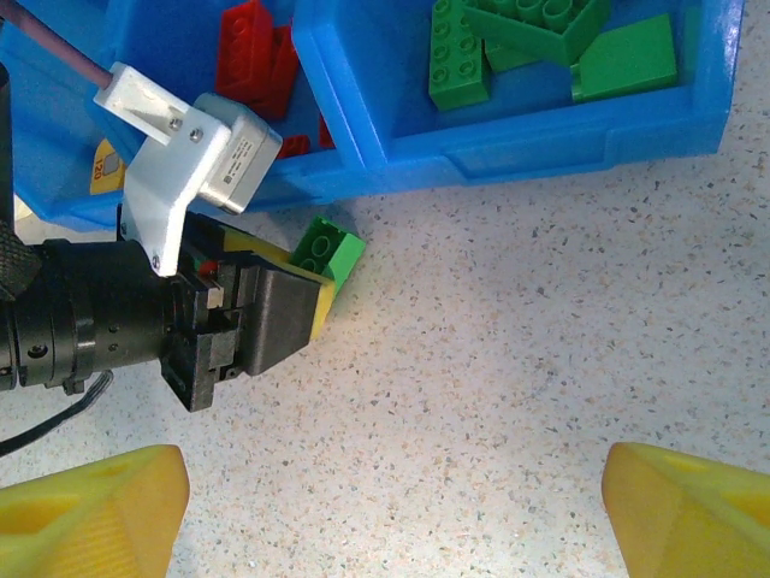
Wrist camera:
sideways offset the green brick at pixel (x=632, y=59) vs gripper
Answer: Right by 108mm
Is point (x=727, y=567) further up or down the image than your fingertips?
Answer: Down
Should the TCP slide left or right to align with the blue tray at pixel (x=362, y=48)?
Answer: Left
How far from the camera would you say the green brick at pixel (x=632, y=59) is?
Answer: 210mm
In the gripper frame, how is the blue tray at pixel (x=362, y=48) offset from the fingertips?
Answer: Left by 13mm, then up by 78mm, then forward by 167mm
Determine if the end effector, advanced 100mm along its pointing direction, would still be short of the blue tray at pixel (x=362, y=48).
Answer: Yes
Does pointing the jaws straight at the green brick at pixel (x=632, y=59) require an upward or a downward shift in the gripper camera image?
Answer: Up
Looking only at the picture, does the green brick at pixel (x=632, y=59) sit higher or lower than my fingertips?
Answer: Higher
